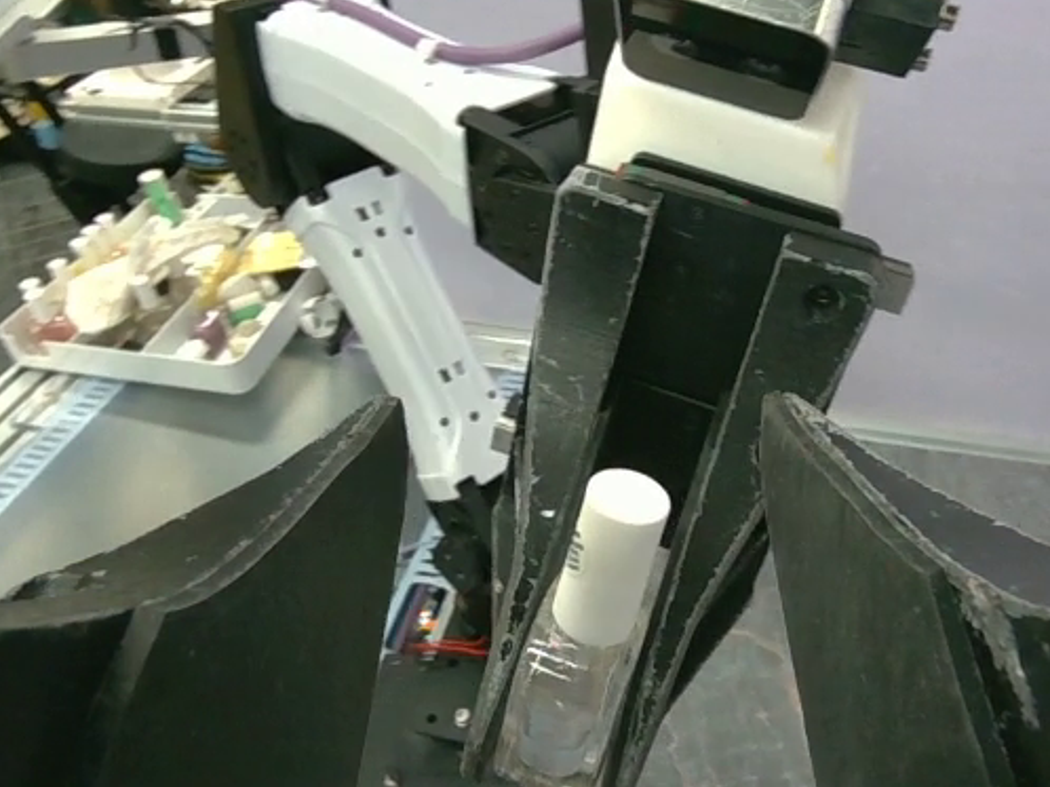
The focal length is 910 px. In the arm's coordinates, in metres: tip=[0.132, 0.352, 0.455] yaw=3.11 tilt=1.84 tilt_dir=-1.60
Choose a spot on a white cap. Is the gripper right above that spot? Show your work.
White cap: at (614, 549)
Where the gripper would land: (585, 501)
Offset right in the picture ≈ 0.005 m
Offset up in the picture ≈ -0.007 m
Picture right, in the arm's axes = (cos(yaw), sin(yaw)) = (cos(3.11), sin(3.11)) = (-1.000, 0.032)
Picture up, in the arm's axes = (-sin(yaw), cos(yaw)) = (-0.032, -1.000)
Move = offset right · picture right + offset up · picture up = 0.005 · (-1.000, 0.032) + (-0.007) · (-0.032, -1.000) = (-0.005, 0.007) m
Target = tip + move = (0.132, 0.352) + (-0.005, 0.007) = (0.127, 0.359) m
Length of the move = √((-0.005)² + 0.007²) = 0.009 m
Lined up (within 0.02 m)? 0.009 < 0.02, so yes
